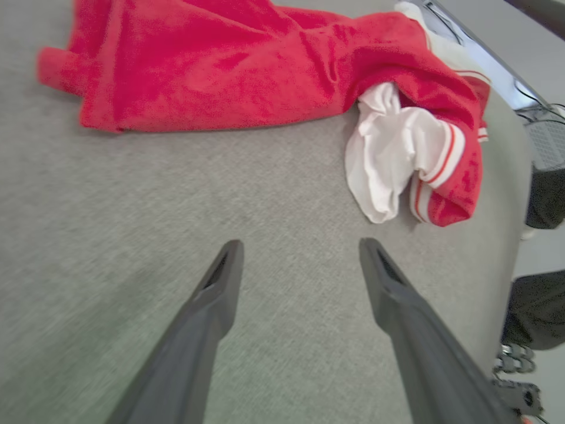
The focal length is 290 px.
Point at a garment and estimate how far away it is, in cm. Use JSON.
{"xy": [223, 65], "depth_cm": 18.5}
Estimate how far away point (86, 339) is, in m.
0.12
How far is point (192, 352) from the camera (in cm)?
6.6
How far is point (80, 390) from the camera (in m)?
0.12
